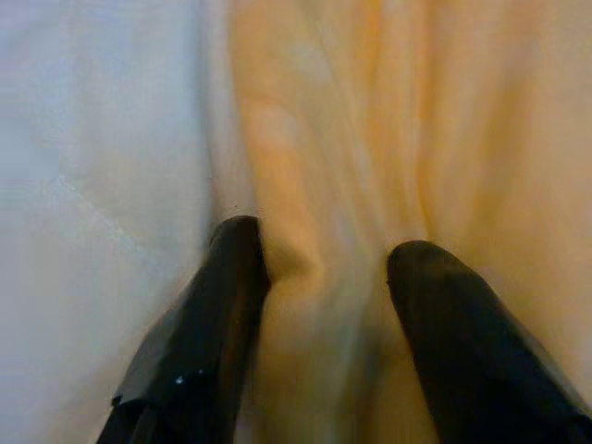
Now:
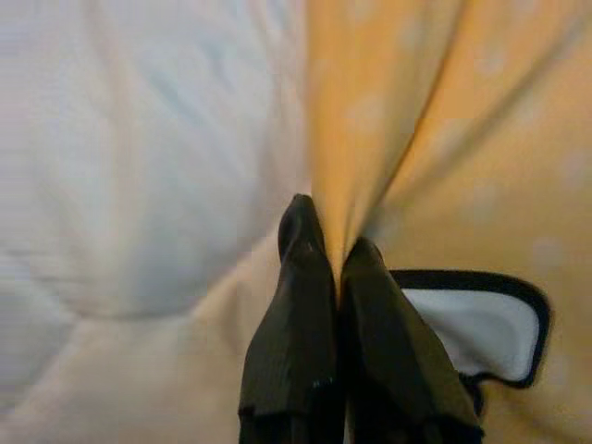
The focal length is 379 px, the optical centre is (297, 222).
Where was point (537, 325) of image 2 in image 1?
out of view
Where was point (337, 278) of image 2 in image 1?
moved
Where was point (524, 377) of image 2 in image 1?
out of view
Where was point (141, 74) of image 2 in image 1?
out of view
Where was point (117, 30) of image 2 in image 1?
out of view
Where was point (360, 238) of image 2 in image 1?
on the gripper
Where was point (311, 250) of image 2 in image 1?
on the gripper
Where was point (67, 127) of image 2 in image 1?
out of view
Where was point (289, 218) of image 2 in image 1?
on the gripper
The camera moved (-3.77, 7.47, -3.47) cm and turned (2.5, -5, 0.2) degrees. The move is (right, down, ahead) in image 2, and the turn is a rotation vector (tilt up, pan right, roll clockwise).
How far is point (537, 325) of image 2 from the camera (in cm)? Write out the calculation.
In image 1: out of view, so can't triangulate
Depth by eye ≈ 9.7 cm
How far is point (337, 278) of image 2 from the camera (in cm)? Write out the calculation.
In image 1: it moved, so can't triangulate
Depth by eye ≈ 7.7 cm
